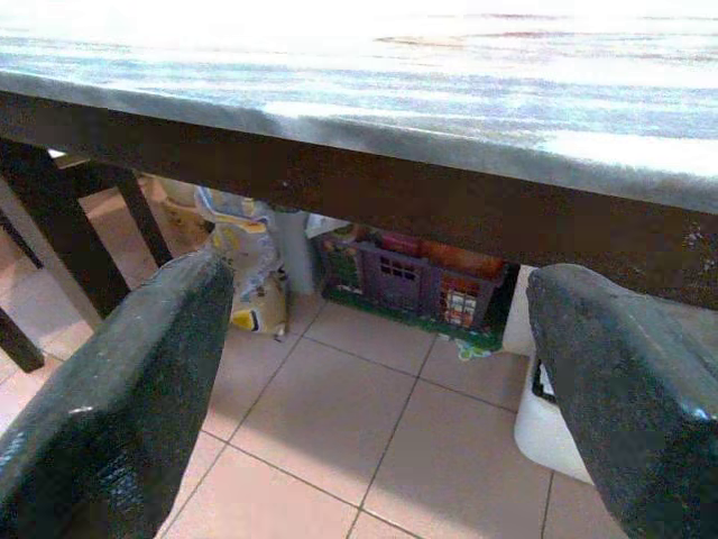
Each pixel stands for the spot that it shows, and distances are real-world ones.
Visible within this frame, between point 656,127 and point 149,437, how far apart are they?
0.212 meters

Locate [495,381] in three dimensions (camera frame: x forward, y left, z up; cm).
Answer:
(90.6, -27.1, -23.4)

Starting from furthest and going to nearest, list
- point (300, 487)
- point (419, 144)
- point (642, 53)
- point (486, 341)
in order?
point (486, 341) > point (300, 487) > point (642, 53) > point (419, 144)

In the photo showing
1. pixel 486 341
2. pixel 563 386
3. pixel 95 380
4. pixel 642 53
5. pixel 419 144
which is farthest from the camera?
pixel 486 341

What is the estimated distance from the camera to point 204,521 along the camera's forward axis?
76.4 centimetres

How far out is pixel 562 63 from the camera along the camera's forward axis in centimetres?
24.6

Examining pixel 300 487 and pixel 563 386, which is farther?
pixel 300 487

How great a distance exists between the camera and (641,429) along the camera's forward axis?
0.064 m

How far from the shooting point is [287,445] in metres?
0.848

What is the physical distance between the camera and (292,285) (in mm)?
1103

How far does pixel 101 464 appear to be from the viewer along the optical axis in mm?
56

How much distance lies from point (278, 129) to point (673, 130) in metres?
0.183

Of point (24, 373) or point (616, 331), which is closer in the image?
point (616, 331)

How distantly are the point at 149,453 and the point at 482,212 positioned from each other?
21.5 cm

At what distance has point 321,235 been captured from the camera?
996 millimetres

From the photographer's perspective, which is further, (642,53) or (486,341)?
(486,341)

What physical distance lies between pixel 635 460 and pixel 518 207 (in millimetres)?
182

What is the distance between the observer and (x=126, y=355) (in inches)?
2.45

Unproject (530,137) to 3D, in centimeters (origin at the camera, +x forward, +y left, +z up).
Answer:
(19.0, -7.1, 5.3)

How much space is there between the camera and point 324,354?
986 mm

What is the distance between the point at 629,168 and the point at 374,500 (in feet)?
2.419

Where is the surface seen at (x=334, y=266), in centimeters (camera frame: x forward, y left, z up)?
(105.1, 5.7, -0.6)

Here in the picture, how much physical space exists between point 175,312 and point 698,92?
0.804 ft
